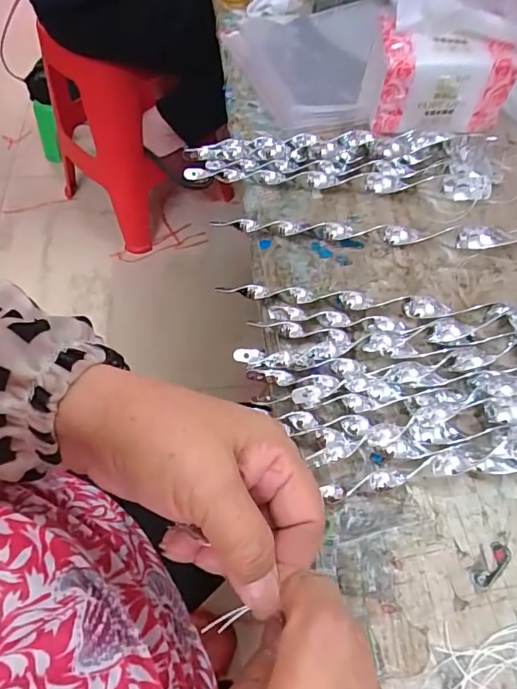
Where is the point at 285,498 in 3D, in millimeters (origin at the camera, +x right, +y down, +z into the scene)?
(11, 64, 197)

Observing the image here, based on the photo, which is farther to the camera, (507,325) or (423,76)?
(423,76)

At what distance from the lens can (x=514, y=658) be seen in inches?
9.92

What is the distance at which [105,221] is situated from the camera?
5.121ft

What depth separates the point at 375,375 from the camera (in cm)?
33.3

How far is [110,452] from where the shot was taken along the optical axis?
183mm

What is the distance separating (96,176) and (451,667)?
4.717 feet

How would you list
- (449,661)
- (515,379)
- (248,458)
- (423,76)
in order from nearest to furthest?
(248,458) → (449,661) → (515,379) → (423,76)

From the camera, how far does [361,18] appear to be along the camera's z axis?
792mm

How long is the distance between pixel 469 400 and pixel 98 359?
237 mm

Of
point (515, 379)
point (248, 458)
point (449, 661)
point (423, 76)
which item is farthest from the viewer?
point (423, 76)

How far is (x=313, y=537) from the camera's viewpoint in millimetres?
199

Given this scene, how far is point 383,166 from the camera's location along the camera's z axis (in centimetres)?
47.4

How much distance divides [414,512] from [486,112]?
459 millimetres

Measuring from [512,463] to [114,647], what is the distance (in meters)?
0.250

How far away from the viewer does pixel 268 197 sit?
46.2 centimetres

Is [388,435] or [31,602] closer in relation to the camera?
[31,602]

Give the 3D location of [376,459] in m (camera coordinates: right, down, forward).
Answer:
(0.079, 0.077, 0.313)

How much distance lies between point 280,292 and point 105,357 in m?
0.196

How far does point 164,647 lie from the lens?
0.242m

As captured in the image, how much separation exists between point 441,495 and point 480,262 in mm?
228

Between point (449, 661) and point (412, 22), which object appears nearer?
point (449, 661)

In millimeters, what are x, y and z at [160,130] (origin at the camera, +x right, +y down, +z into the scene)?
(-243, -530, 1166)
